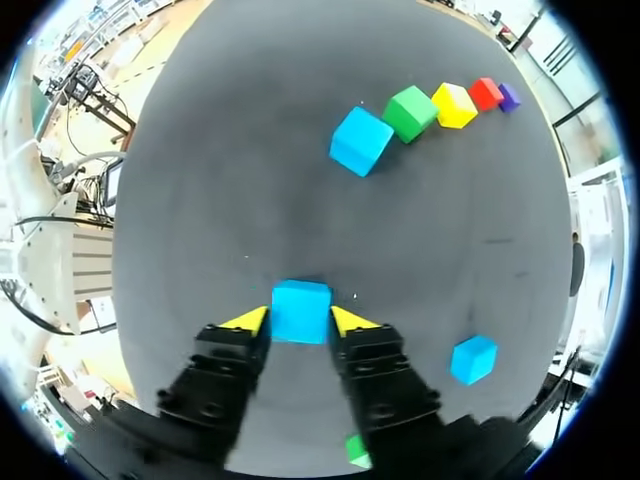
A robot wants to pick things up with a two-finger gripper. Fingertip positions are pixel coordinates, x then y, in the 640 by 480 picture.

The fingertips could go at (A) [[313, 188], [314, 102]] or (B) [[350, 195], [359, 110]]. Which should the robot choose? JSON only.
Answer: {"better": "B", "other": "slips"}

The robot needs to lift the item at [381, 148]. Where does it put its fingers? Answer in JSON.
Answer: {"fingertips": [[326, 129], [390, 168]]}

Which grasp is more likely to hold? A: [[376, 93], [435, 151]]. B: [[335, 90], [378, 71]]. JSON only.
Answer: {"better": "A", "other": "misses"}

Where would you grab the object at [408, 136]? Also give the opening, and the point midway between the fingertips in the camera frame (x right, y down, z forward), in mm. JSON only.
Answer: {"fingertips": [[381, 95], [432, 146]], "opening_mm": 58, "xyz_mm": [80, -90, 136]}

